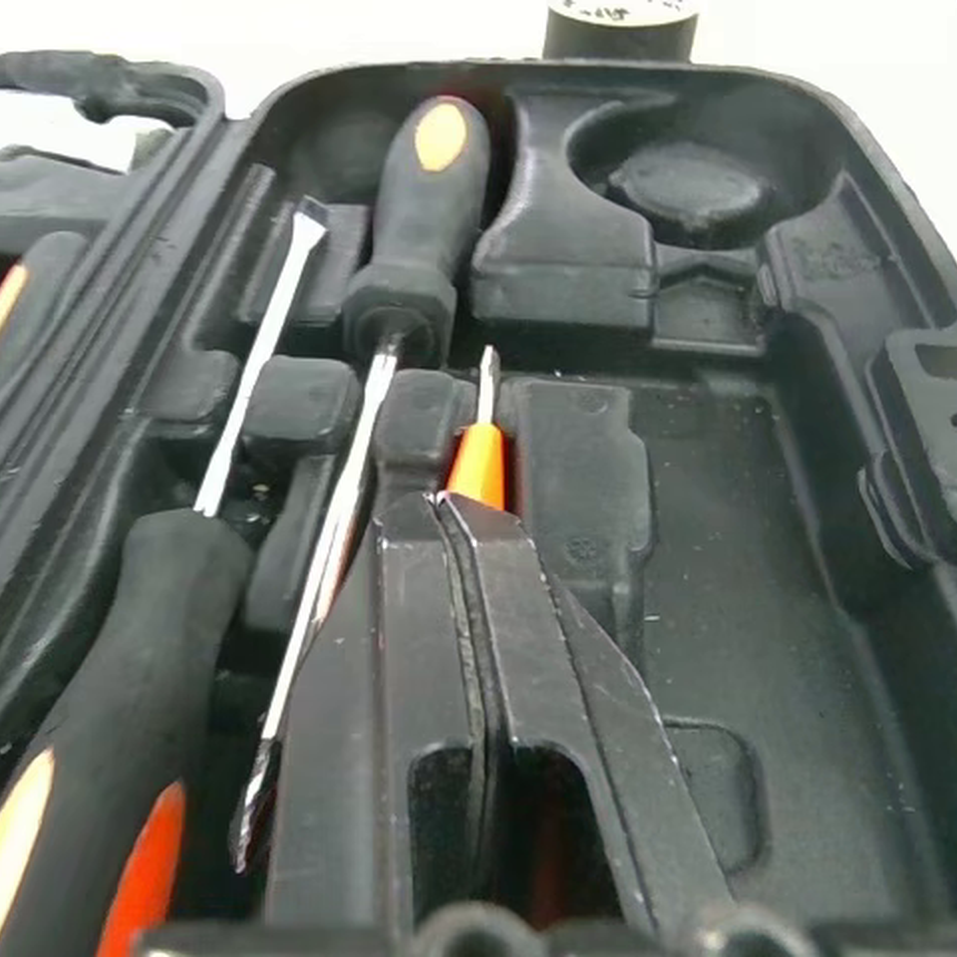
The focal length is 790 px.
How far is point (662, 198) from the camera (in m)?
0.17
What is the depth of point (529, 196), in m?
0.16
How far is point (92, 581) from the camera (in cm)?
11.0
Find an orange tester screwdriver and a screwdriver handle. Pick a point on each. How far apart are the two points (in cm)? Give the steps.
Orange tester screwdriver: at (477, 477), depth ~ 11.5 cm
Screwdriver handle: at (401, 294), depth ~ 14.4 cm
Difference across the image ~ 3.5 cm
Depth difference = 14.4 - 11.5 = 2.9 cm
Straight-line distance = sqrt(difference across the image**2 + depth difference**2) = sqrt(3.5**2 + 2.9**2) = 4.5 cm
